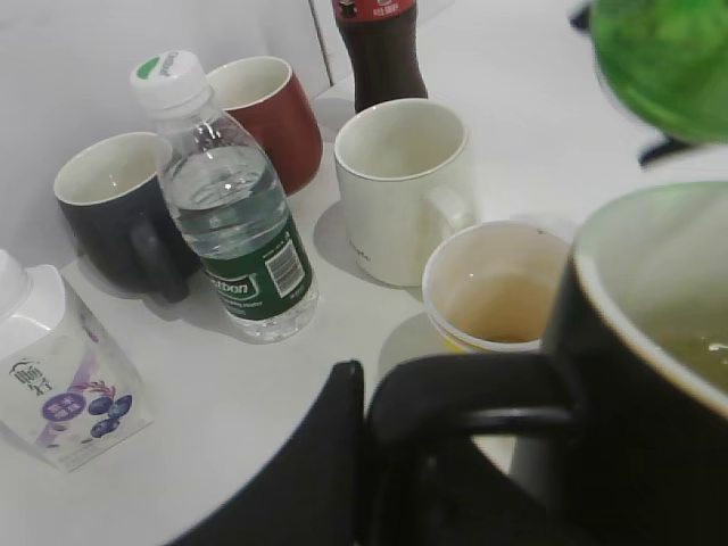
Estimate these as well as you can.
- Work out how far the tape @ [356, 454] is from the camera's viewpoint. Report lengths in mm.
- not visible
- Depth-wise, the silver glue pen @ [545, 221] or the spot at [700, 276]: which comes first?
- no silver glue pen in this image
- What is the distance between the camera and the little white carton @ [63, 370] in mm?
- 271 millimetres
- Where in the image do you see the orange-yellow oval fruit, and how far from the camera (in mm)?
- not in frame
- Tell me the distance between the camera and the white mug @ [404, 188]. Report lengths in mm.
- 302 millimetres
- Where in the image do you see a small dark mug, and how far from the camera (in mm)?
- [114, 211], 340 millimetres
